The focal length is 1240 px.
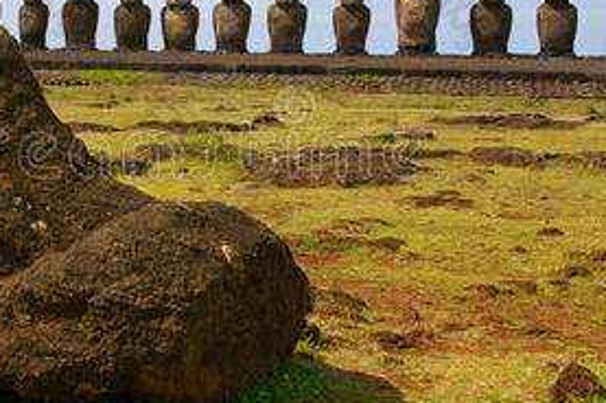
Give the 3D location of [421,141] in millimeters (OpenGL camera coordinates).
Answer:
(1820, 938, -19417)

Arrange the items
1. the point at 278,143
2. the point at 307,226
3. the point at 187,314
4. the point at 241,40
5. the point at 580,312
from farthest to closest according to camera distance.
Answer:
1. the point at 241,40
2. the point at 278,143
3. the point at 307,226
4. the point at 580,312
5. the point at 187,314

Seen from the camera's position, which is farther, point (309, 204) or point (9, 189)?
point (309, 204)

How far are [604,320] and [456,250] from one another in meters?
2.38

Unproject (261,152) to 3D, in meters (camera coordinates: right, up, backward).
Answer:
(-0.59, 0.70, -17.57)

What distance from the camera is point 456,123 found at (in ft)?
75.7

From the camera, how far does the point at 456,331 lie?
28.1 ft

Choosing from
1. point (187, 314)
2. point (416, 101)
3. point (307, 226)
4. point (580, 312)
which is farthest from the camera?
point (416, 101)

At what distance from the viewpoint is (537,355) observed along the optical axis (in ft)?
26.3

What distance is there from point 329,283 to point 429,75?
22191 millimetres

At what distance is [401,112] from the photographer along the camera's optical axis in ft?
84.0

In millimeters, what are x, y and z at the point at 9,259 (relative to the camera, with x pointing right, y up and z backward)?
(-1525, -305, -6375)

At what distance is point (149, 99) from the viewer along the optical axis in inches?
1139

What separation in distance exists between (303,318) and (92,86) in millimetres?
26766

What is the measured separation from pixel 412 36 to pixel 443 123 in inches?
426

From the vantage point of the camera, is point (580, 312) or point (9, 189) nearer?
point (9, 189)

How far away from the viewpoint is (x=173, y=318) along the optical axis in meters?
5.96

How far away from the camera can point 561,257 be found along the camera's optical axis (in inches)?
437

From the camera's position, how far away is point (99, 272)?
19.9 ft

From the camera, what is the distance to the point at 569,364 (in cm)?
728

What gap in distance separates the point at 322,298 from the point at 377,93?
873 inches

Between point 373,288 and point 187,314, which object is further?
point 373,288

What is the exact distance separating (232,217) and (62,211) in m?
0.95
